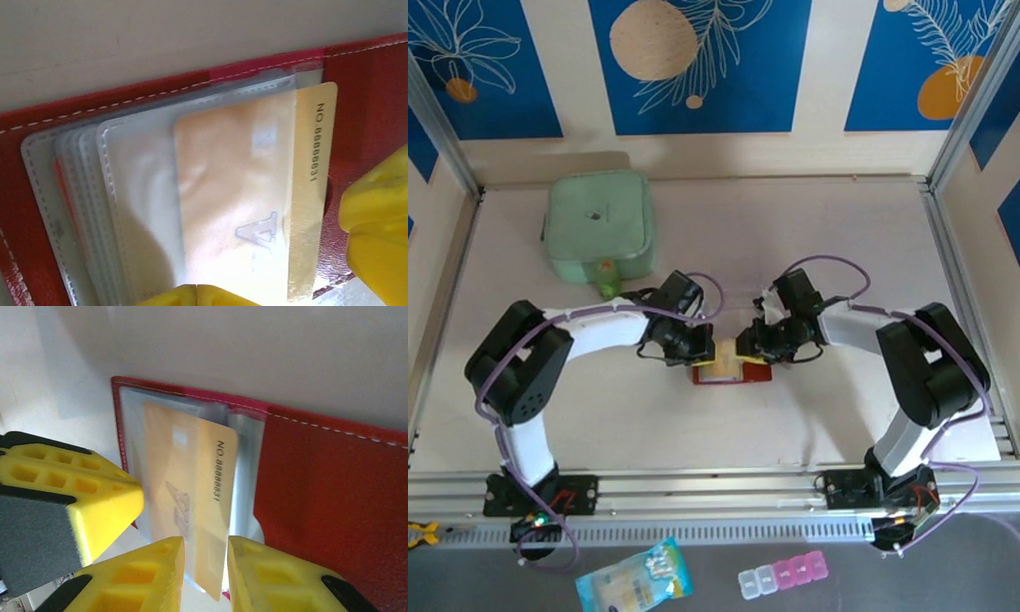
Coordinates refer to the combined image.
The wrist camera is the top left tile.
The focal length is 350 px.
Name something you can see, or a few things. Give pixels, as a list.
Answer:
- clear sleeves (134, 193)

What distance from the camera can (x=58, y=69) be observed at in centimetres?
7.0

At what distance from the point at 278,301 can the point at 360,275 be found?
0.033 metres

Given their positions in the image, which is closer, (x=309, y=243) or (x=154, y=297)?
(x=154, y=297)

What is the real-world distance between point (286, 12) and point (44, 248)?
88 mm

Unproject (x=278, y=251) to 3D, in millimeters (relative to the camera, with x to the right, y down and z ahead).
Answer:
(24, 31, 109)

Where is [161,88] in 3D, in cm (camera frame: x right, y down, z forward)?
(-1.0, -1.5, 8.3)

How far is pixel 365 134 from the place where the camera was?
0.421ft

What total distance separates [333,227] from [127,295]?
0.088m

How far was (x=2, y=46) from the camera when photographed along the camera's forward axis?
64mm

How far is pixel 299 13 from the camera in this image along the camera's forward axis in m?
0.103

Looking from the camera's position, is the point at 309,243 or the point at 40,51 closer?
the point at 40,51

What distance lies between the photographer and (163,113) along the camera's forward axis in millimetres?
74

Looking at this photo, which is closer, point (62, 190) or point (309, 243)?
point (62, 190)

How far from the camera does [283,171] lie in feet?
0.326

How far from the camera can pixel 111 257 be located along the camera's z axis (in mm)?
78

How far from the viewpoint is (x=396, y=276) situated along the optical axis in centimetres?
8.7

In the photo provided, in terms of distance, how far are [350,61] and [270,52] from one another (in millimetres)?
30
